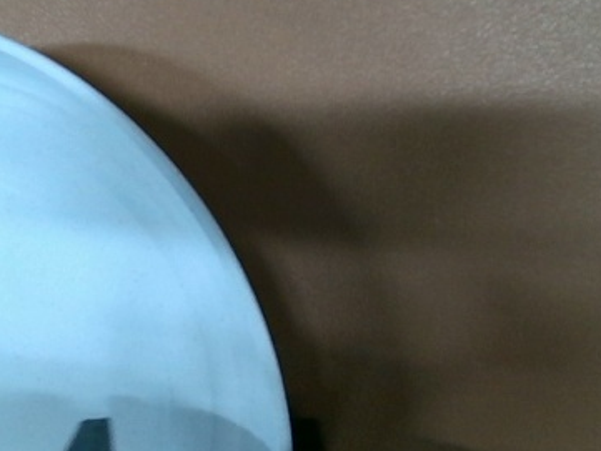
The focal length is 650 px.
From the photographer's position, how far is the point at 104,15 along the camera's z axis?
0.521 ft

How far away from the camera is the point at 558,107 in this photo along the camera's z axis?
0.443 feet

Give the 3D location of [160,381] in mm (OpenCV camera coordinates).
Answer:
(-37, 41, 166)

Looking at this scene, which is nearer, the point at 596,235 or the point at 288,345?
the point at 596,235

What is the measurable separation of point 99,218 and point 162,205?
0.020m

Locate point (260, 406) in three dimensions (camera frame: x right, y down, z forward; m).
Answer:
(-0.010, 0.043, 0.152)

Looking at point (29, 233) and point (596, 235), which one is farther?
point (29, 233)

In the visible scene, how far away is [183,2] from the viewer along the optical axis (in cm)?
15.3

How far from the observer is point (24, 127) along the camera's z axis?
159 millimetres

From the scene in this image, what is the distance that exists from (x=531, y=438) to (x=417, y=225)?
53mm

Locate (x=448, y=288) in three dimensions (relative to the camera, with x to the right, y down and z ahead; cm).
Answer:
(3.3, 1.4, 14.7)

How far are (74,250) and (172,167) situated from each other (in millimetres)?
43

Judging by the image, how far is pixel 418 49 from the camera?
0.460ft

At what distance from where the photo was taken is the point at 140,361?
6.58 inches

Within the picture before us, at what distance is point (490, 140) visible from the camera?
0.458 feet

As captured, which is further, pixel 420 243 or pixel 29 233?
pixel 29 233

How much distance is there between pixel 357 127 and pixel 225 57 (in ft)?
0.117

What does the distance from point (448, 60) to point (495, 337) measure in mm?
61

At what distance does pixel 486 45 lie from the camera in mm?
137

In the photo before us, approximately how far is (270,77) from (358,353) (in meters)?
0.068

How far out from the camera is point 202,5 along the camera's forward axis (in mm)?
151
